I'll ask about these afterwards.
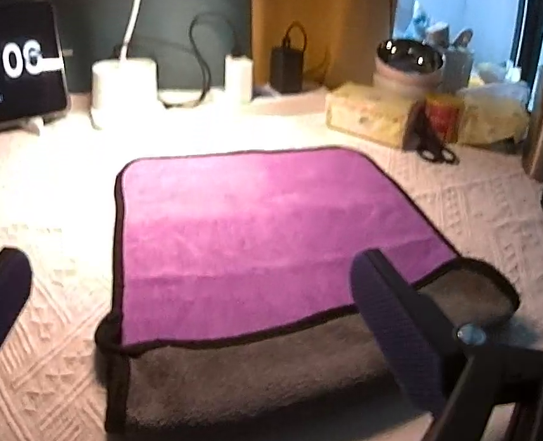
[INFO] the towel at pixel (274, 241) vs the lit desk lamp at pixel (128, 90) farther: The lit desk lamp.
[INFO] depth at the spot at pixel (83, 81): 524mm.
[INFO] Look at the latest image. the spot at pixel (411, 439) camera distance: 201mm.
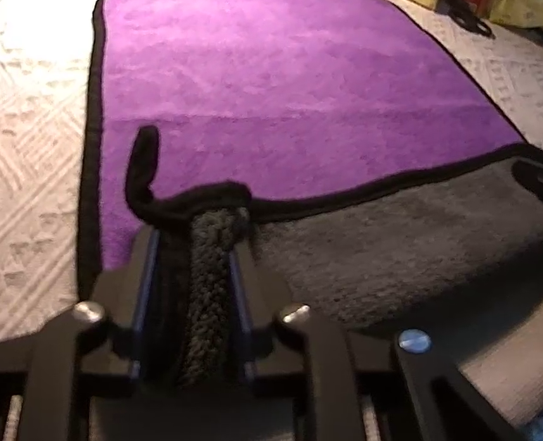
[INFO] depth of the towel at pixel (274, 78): 224mm.
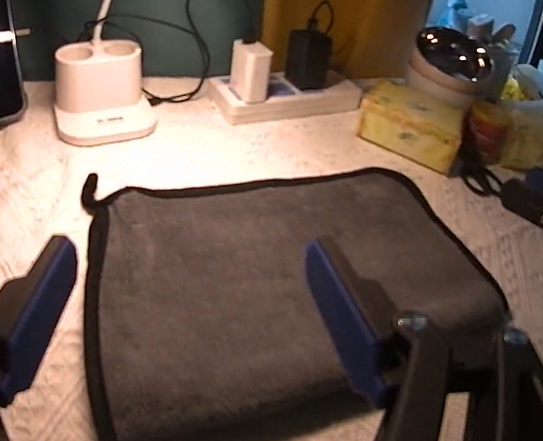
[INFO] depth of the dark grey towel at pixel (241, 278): 256mm.
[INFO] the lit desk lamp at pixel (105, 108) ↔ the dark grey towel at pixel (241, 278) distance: 240mm.
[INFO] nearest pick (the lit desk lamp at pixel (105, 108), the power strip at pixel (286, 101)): The lit desk lamp.
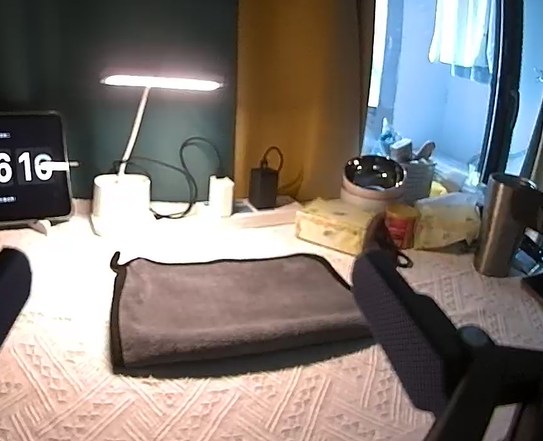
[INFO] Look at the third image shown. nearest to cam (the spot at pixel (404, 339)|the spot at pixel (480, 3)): The spot at pixel (404, 339).
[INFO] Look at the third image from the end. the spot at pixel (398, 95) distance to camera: 242mm.
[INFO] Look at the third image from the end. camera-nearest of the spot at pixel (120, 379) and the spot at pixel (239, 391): The spot at pixel (120, 379).
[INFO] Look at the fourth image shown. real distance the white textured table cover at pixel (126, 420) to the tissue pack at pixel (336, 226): 426mm.
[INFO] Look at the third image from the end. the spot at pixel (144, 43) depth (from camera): 220mm.
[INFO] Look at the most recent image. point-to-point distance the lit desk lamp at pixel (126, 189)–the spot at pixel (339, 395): 439mm.
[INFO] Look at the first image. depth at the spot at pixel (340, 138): 521mm.
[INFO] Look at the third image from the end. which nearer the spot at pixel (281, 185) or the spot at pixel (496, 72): The spot at pixel (281, 185).
